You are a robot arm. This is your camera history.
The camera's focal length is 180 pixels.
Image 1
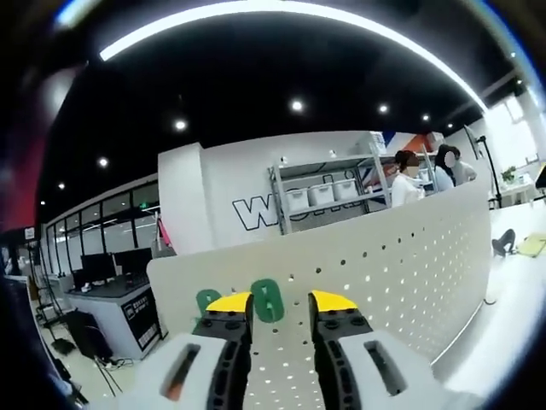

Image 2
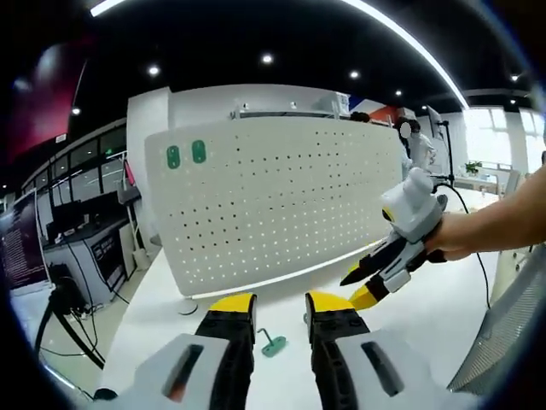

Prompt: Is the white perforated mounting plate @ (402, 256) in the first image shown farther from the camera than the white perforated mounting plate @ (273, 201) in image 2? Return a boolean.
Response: false

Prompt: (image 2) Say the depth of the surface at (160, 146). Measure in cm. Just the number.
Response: 28

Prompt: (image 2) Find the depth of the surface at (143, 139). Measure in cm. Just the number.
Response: 186

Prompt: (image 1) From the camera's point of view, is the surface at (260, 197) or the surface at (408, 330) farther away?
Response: surface at (260, 197)

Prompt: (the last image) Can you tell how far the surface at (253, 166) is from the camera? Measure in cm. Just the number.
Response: 35

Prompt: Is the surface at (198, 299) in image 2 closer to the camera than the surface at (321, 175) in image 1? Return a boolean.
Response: true

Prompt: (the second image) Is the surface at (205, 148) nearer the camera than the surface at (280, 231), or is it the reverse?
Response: surface at (205, 148)

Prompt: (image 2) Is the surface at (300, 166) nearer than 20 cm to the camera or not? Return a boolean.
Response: false

